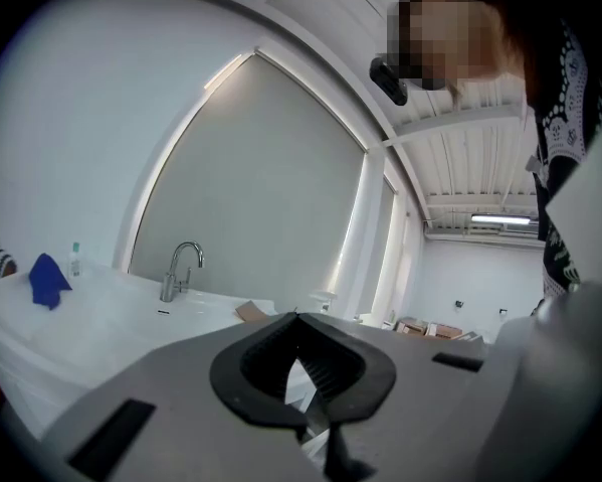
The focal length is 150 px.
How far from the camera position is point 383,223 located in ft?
6.844

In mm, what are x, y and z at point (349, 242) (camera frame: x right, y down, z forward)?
(499, 10, 1534)

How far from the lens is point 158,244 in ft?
1.922

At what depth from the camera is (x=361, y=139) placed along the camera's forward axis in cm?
156.4

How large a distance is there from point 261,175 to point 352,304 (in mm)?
1384

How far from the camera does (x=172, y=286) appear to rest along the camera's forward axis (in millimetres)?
459

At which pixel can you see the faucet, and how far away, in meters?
[168,286], 0.447 meters

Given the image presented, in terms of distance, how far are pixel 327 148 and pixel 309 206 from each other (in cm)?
61.8

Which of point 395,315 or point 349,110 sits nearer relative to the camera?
point 349,110

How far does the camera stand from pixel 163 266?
1.981 ft

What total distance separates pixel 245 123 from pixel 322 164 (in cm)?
70.5

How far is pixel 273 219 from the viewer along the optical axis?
1.005 m

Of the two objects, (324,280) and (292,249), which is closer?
(292,249)

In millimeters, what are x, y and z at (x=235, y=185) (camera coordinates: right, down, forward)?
(-385, -329, 823)

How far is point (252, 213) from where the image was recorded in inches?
35.78

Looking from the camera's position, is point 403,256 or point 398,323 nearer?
point 398,323

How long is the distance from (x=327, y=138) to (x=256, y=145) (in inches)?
29.60

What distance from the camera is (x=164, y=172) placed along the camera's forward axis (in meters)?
0.572
